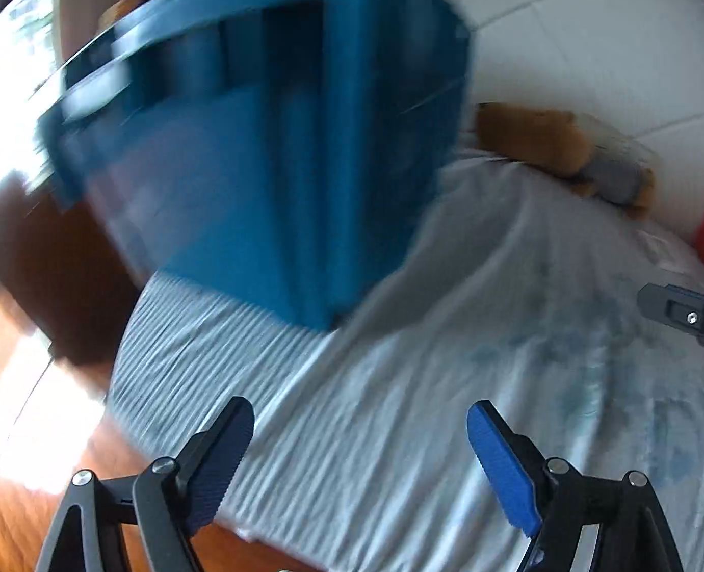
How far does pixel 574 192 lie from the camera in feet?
1.811

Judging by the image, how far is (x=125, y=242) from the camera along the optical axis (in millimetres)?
341

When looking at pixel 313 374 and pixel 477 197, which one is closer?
pixel 313 374

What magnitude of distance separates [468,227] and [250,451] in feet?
1.261

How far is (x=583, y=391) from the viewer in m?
0.240

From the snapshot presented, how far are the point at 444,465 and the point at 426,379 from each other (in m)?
0.078

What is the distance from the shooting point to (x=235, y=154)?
16.0cm

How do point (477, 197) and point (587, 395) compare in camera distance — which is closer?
point (587, 395)

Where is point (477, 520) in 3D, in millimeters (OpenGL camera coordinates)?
(95, -173, -172)

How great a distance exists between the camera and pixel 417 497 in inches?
7.46

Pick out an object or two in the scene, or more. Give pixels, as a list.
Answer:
- floor (17,421)

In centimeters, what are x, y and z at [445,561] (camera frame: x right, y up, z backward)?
(6.8, -19.5, -15.2)

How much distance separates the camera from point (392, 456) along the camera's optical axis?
0.213 metres

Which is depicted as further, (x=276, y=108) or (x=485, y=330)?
(x=485, y=330)

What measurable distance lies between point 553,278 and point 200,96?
419 mm

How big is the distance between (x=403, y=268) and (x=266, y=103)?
0.256 m

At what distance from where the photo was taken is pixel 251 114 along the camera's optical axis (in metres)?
0.134

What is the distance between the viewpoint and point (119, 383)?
0.249 m
